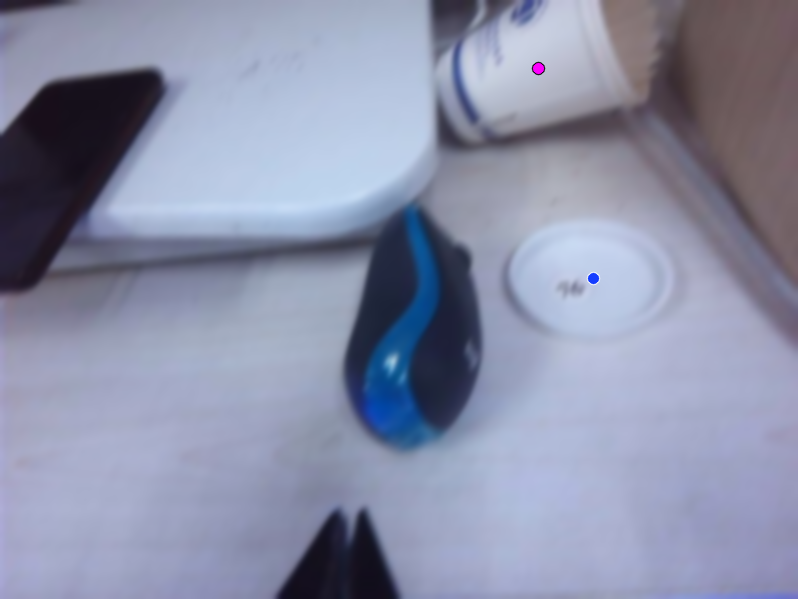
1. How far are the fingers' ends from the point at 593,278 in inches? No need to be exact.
7 in, roughly.
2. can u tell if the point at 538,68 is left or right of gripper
I'd say right.
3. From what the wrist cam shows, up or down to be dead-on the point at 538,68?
Up.
